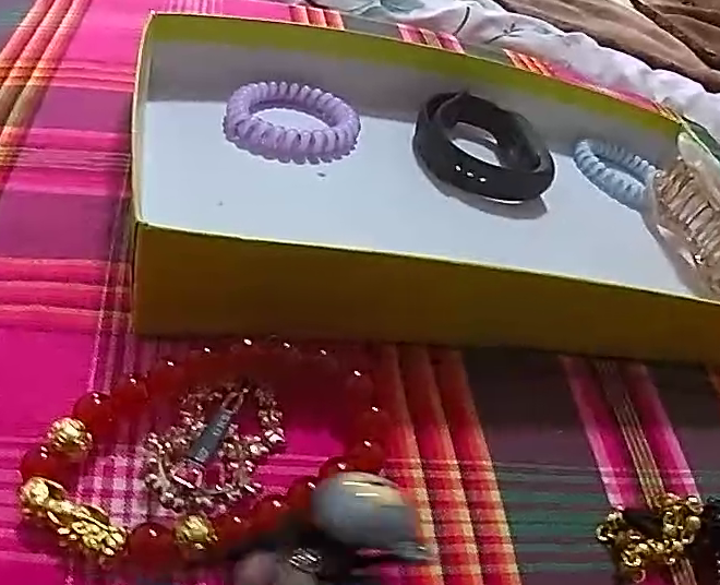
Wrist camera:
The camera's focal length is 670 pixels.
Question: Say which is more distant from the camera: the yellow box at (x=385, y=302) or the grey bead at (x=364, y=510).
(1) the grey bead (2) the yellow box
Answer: 2

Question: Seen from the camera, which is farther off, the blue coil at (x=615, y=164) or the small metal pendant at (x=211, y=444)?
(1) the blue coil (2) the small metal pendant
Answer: 1

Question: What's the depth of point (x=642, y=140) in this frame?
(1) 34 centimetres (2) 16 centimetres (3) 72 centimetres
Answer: 1

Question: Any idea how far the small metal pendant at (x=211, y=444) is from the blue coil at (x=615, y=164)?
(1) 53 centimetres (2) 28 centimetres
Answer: 2

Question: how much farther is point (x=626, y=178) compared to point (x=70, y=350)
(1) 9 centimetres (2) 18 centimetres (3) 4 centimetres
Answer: 2

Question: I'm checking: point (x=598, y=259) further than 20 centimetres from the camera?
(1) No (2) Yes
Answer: 2

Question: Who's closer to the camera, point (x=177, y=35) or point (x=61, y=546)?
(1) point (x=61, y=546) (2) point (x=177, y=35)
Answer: 1

